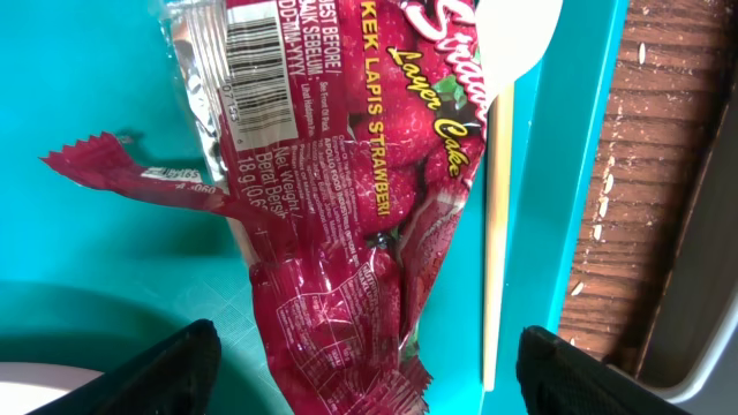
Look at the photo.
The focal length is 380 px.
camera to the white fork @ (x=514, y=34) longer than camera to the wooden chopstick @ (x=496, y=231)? no
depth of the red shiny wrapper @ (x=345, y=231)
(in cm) 9.4cm
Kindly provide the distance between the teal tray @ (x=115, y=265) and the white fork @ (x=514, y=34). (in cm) 14.1cm
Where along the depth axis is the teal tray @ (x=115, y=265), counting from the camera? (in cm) 11.6cm
